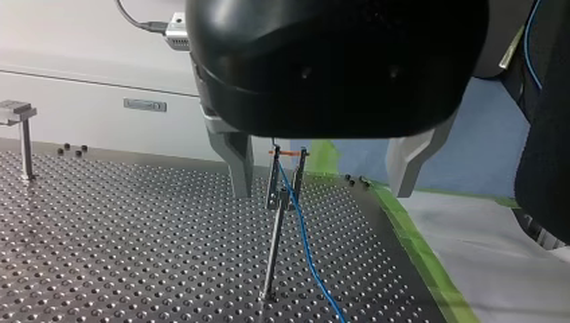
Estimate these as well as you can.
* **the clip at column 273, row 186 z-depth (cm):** 38.5
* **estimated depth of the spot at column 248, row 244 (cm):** 53.1
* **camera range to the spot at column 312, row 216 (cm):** 63.6
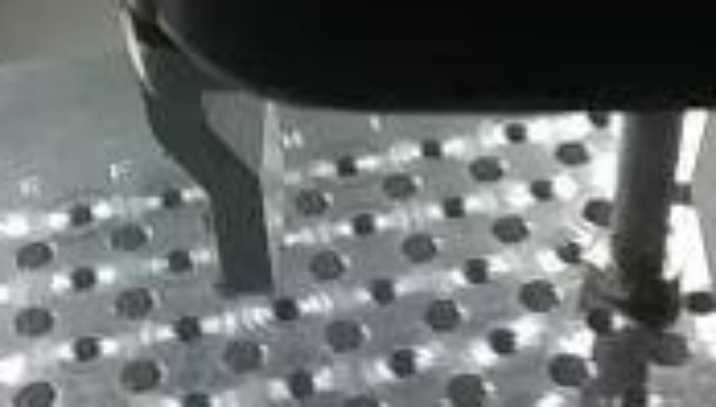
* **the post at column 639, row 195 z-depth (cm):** 23.1
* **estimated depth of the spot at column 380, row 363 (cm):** 24.1
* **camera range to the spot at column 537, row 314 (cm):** 24.7
